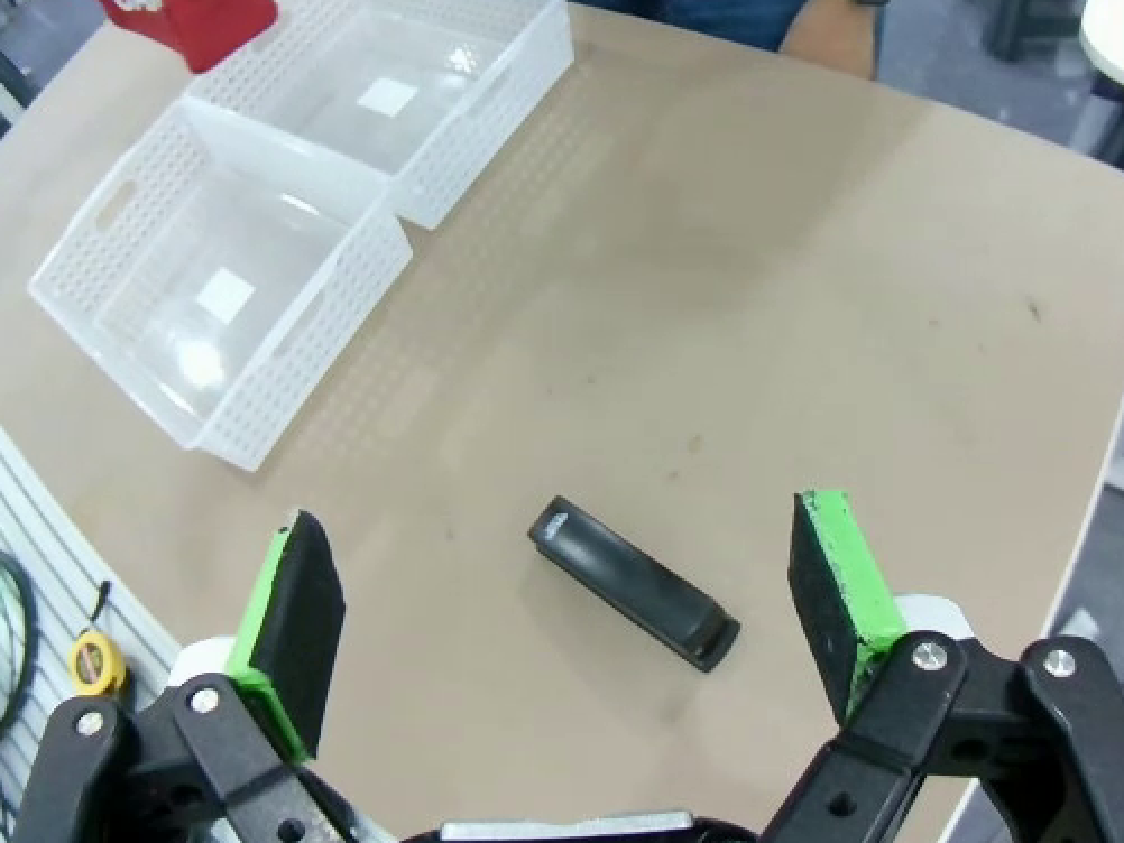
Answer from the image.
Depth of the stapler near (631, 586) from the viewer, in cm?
Somewhere near 38.9cm.
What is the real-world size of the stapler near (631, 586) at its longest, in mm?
Somewhere around 119mm.
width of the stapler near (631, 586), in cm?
I'd put it at 3.2cm.
